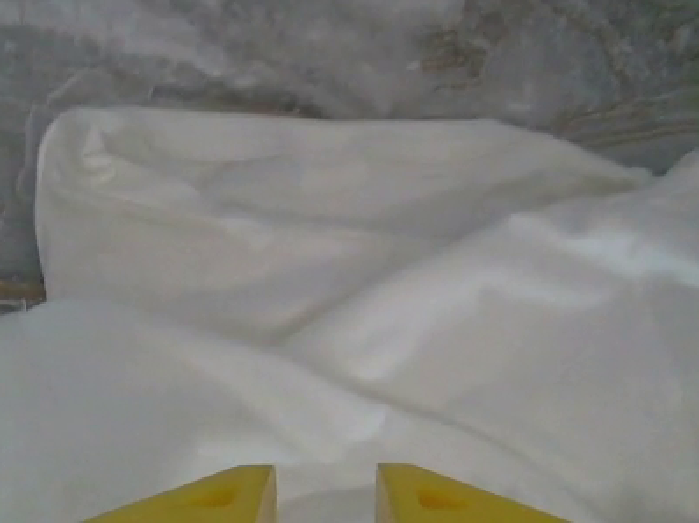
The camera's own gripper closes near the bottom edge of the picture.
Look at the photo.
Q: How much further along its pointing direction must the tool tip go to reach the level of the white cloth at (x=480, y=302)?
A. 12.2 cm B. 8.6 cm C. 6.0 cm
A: A
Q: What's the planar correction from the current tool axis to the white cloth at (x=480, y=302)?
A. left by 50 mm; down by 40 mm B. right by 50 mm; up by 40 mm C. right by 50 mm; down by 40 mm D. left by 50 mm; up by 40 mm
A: C
